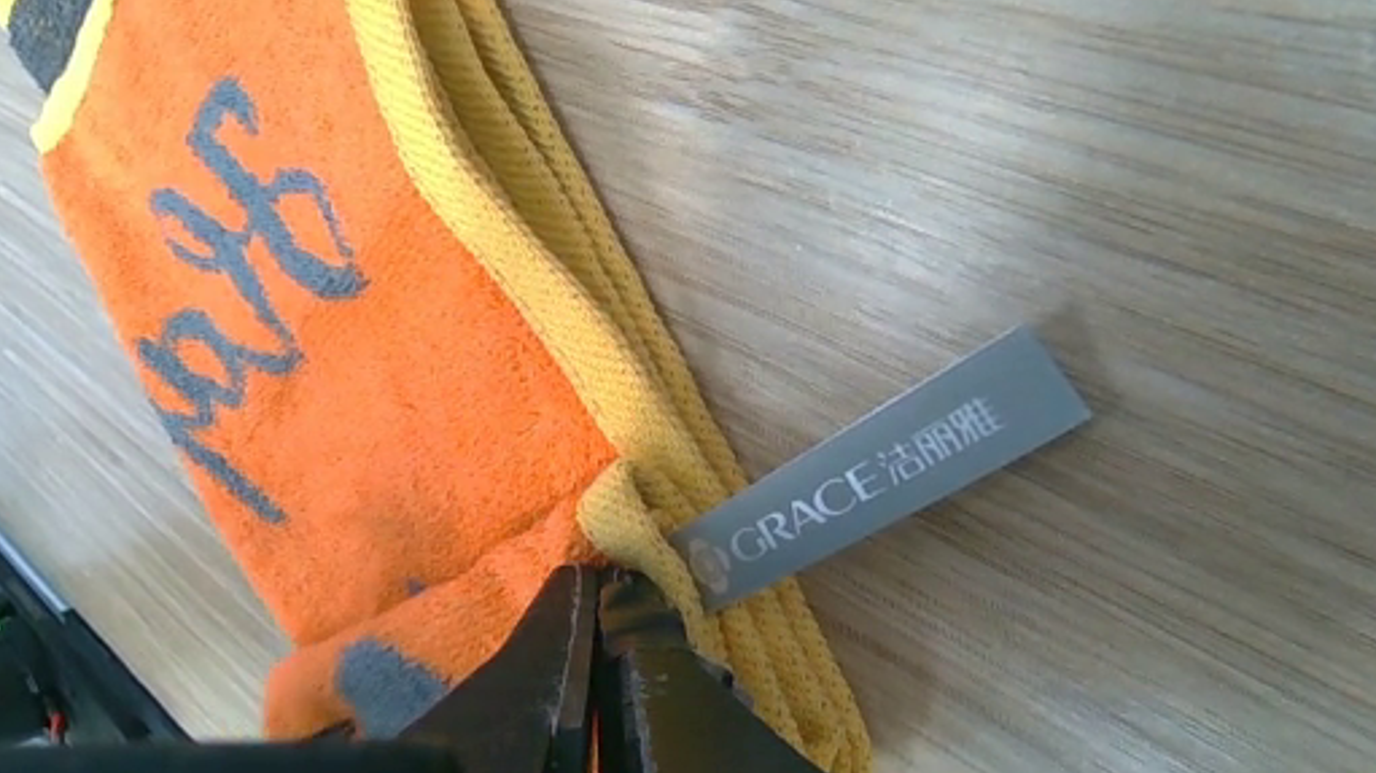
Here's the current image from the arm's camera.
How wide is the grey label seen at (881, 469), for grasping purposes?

1.2 centimeters

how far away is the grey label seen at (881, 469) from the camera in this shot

11.5 centimeters

